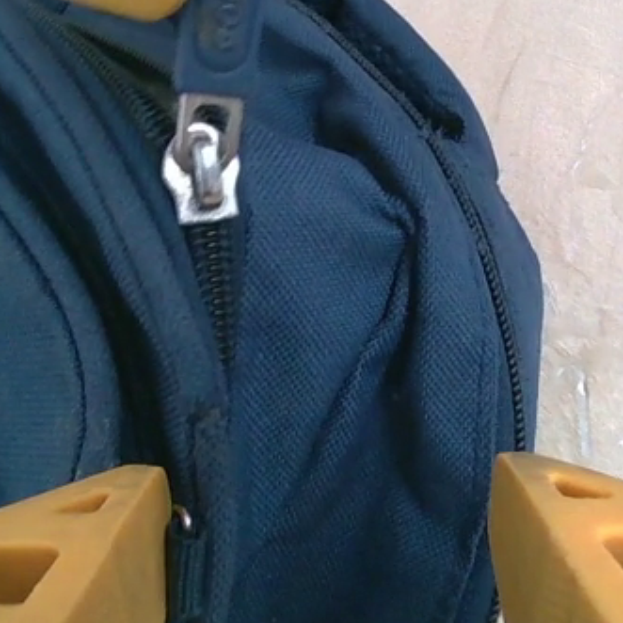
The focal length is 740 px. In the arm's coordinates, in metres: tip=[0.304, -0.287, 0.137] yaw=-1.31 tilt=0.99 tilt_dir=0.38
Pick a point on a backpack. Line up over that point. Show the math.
Backpack: at (345, 339)
Going straight down, the gripper lands at: (379, 542)
Gap right in the image ≈ -0.002 m
Gap up in the image ≈ 0.030 m
Image right, in the arm's axes = (cos(yaw), sin(yaw)) = (cos(-1.31), sin(-1.31)) = (0.258, -0.966)
Image up, in the arm's axes = (-sin(yaw), cos(yaw)) = (0.966, 0.258)
Move = gap right × image right + gap up × image up = -0.002 × (0.258, -0.966) + 0.030 × (0.966, 0.258) = (0.028, 0.010) m
Goal = tip + move = (0.304, -0.287) + (0.028, 0.010) = (0.332, -0.277) m
Length of the move = √(0.028² + 0.010²) = 0.030 m
Already lined up (within 0.02 m)? 0.030 ≥ 0.02, so no
